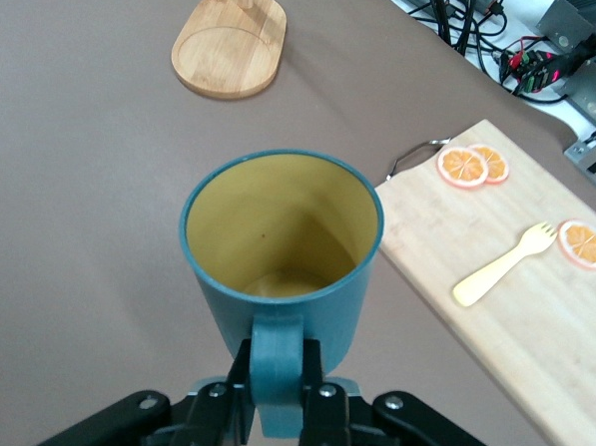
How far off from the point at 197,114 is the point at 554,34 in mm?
585

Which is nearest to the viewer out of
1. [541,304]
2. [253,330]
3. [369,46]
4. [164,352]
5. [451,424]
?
[451,424]

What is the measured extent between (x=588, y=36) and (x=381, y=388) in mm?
614

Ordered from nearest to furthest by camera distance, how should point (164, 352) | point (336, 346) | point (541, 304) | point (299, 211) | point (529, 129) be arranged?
1. point (336, 346)
2. point (299, 211)
3. point (164, 352)
4. point (541, 304)
5. point (529, 129)

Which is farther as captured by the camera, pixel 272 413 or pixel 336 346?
pixel 336 346

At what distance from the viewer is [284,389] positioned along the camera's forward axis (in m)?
0.13

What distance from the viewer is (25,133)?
0.43 meters

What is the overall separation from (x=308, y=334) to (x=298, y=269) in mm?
89

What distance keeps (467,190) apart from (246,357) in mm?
373

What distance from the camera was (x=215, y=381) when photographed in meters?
0.12

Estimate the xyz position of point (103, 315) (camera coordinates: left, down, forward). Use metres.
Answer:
(0.175, 0.084, 0.348)

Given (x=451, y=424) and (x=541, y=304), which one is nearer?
(x=451, y=424)

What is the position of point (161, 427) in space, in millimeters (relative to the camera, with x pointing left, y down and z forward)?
(38, 57, 107)

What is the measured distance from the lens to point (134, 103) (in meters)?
0.47

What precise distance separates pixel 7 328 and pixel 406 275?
0.37 meters

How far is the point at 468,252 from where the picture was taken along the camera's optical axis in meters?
0.40

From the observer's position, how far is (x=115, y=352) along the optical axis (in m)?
0.33

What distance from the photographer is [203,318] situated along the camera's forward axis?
1.165 ft

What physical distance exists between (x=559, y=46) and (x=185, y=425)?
771 millimetres

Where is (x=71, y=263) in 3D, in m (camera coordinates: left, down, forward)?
(0.215, 0.039, 0.368)

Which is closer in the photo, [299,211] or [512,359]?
[299,211]

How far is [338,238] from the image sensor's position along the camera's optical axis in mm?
199

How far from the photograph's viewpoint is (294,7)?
0.59m
